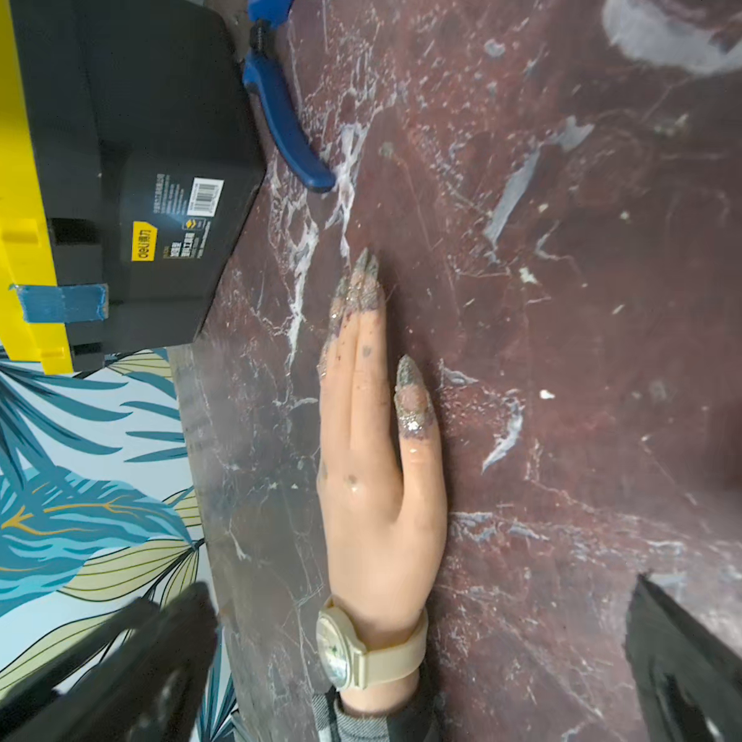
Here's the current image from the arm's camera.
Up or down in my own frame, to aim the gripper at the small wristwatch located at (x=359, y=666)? down
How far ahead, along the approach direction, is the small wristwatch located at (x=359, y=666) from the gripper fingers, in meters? 0.048 m
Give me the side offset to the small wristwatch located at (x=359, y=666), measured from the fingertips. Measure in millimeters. left 27 mm
